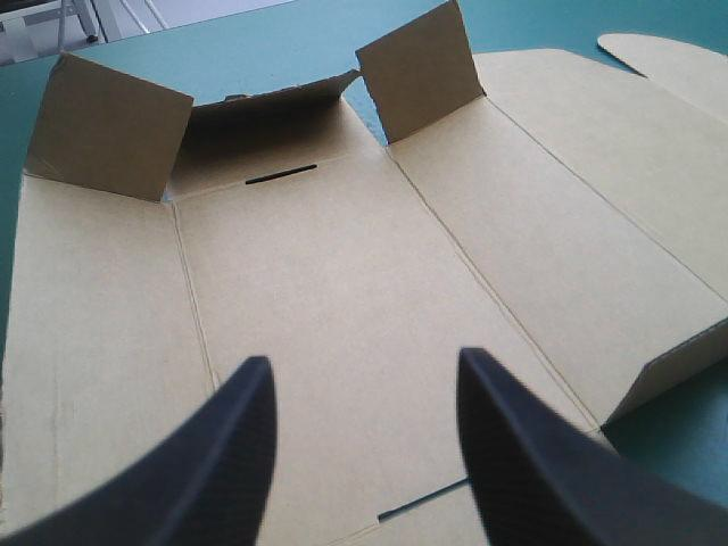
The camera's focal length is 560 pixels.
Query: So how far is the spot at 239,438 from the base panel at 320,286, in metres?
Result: It comes to 0.274 m.
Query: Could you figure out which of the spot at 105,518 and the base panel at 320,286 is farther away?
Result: The farther one is the base panel at 320,286.
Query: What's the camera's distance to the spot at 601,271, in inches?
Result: Roughly 14.4 in from the viewpoint.
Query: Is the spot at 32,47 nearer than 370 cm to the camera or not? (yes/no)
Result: Yes.
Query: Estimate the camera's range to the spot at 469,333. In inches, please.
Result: Looks like 13.0 in.
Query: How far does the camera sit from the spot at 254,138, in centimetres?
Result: Estimated at 49.4 cm.
